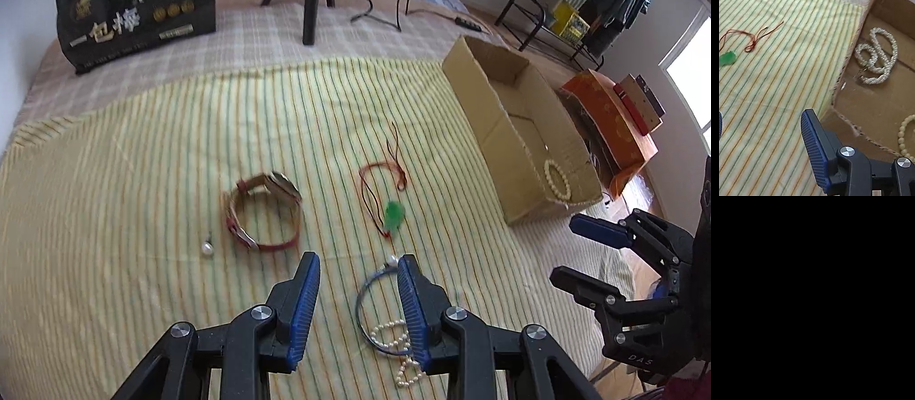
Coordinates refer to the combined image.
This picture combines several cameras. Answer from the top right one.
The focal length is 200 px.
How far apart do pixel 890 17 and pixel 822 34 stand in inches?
5.66

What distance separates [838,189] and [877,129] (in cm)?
17.0

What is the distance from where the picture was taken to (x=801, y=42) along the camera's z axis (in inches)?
10.52

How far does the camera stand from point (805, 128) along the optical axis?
0.110 m

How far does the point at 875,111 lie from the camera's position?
0.795 ft

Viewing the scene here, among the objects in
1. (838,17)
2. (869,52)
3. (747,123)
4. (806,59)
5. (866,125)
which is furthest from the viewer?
(838,17)

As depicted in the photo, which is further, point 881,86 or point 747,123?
point 881,86

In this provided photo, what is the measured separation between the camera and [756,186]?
0.583 ft

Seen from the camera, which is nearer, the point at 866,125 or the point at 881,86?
the point at 866,125

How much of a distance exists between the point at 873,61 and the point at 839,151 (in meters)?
0.204

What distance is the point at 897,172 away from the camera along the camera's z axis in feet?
0.246

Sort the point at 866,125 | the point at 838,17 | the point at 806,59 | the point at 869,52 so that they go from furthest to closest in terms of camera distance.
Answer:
the point at 838,17, the point at 869,52, the point at 806,59, the point at 866,125

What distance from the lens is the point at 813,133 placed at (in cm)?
9.8

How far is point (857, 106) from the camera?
0.785ft

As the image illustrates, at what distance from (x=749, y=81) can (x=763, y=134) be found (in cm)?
6.6

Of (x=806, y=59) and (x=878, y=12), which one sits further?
(x=878, y=12)

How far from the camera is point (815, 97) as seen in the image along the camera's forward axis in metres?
0.236

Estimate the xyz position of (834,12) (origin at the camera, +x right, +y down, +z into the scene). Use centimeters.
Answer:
(3.5, -14.1, 31.3)

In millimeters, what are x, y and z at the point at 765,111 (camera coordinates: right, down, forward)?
(-55, 15, 212)

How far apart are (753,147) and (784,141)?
33 millimetres

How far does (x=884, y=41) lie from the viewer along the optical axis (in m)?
0.301

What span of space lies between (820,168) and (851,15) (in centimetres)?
30.1

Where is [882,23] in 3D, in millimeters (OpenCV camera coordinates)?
(123, -126, 327)
